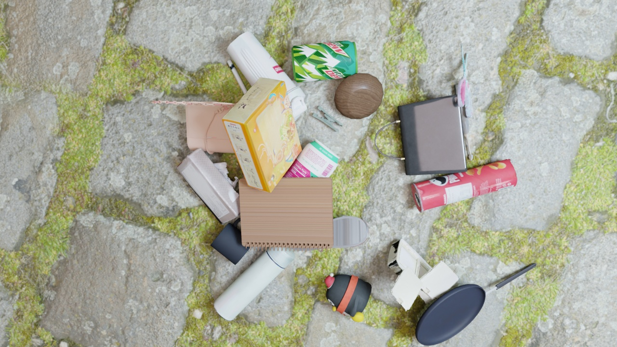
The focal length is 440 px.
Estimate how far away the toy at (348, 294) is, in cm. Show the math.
Edges: (354, 275), (354, 320)
Real span across the view ≈ 11.0 cm
Span in pixels = 320 - 275 = 45 px
Depth = focal length * real span / span in pixels = 440 * 11.0 / 45 = 107.6 cm
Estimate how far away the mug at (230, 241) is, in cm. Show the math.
Edges: (219, 233), (245, 254)
Real span across the view ≈ 8.2 cm
Span in pixels = sqrt((245 - 219)^2 + (254 - 233)^2) = 33 px
Depth = focal length * real span / span in pixels = 440 * 8.2 / 33 = 109.3 cm
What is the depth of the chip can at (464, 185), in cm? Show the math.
Edges: (413, 198), (515, 169)
Real span across the view ≈ 25.0 cm
Span in pixels = sqrt((515 - 413)^2 + (198 - 169)^2) = 106 px
Depth = focal length * real span / span in pixels = 440 * 25.0 / 106 = 103.8 cm
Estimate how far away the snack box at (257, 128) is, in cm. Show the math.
Edges: (249, 88), (275, 187)
Real span across the view ≈ 21.5 cm
Span in pixels = sqrt((275 - 249)^2 + (187 - 88)^2) = 102 px
Depth = focal length * real span / span in pixels = 440 * 21.5 / 102 = 92.7 cm
